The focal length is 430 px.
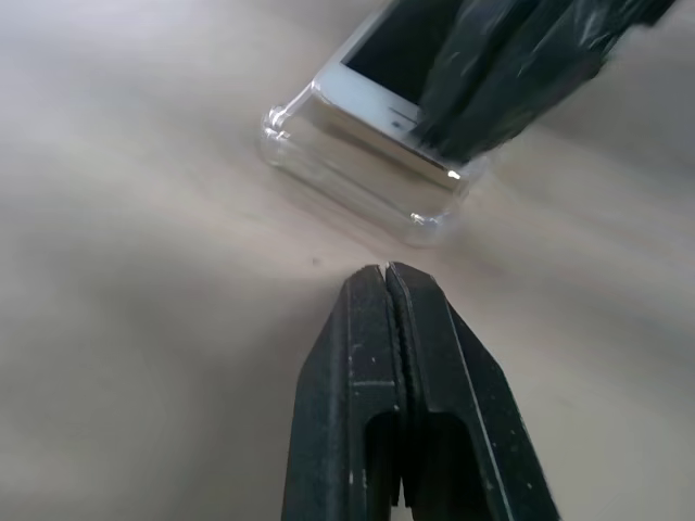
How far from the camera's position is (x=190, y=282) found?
3.94 inches

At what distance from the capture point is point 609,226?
11.9cm

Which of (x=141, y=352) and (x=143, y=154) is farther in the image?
(x=143, y=154)

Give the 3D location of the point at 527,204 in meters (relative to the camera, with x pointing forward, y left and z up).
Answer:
(0.119, -0.050, 0.016)

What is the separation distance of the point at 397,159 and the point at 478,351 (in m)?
0.07

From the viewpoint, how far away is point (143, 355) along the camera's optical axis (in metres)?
0.09

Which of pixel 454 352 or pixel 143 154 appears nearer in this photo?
pixel 454 352

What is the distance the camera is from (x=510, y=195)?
0.394 feet

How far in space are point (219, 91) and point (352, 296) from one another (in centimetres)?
8.4

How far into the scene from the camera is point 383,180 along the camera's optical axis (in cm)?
12.0

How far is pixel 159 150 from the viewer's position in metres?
0.12

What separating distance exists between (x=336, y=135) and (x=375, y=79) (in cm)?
2.0

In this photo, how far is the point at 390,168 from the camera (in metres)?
0.12

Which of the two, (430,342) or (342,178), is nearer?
(430,342)

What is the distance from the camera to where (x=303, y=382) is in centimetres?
6.4

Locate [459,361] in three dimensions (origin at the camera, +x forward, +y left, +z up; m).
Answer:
(0.063, -0.017, -0.015)

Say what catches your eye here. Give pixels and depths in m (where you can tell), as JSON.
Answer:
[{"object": "white smartphone", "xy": [363, 87], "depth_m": 0.125}, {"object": "clear plastic phone case", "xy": [358, 191]}]

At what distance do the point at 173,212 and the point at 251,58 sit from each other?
0.202 feet
